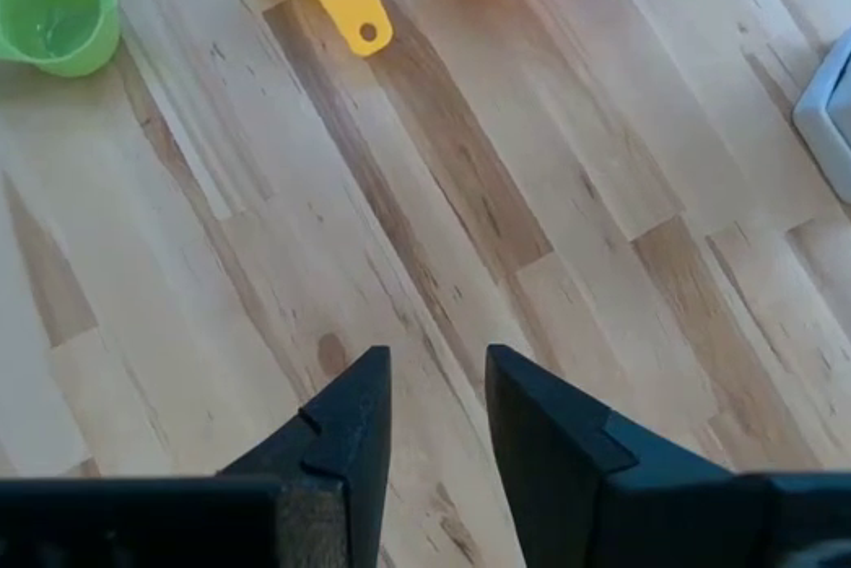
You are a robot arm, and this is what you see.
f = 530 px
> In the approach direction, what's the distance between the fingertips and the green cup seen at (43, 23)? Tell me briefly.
Close to 10.5 inches.
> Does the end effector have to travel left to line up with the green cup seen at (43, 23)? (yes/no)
yes
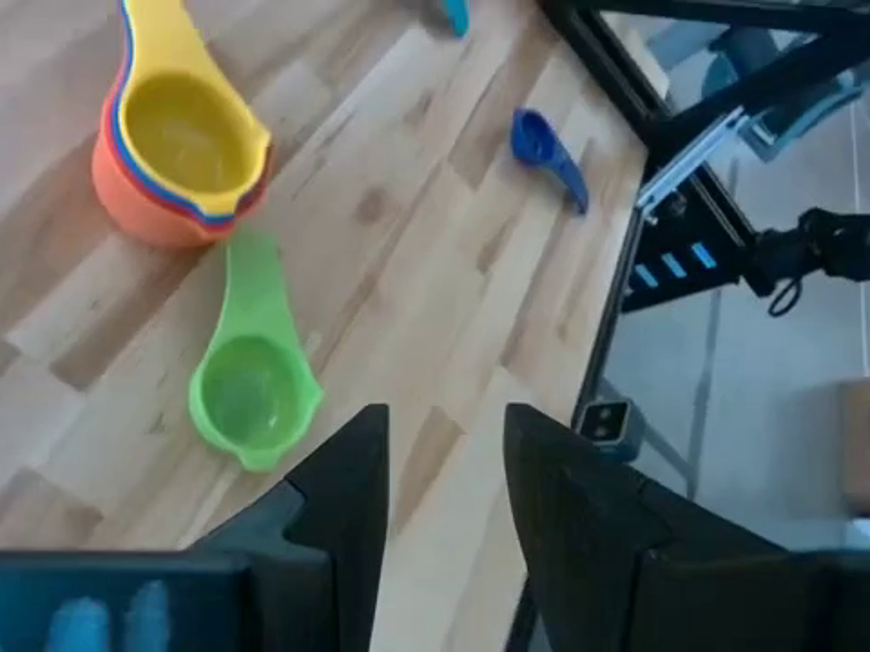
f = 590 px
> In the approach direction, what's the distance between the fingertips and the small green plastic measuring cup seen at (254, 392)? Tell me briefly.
Close to 8.2 inches.
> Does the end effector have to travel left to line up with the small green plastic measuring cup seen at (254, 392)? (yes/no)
yes
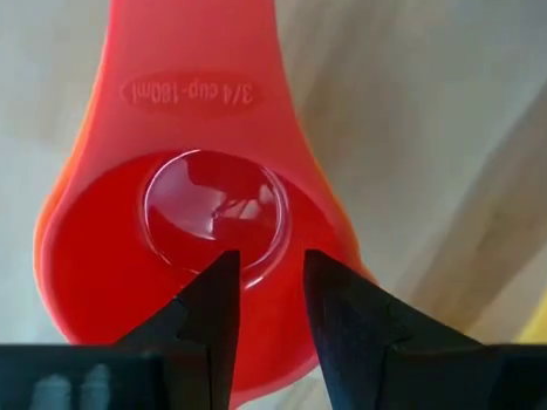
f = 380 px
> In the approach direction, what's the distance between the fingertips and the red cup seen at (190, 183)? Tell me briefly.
Close to 1.1 inches.
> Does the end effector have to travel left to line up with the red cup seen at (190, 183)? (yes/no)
yes
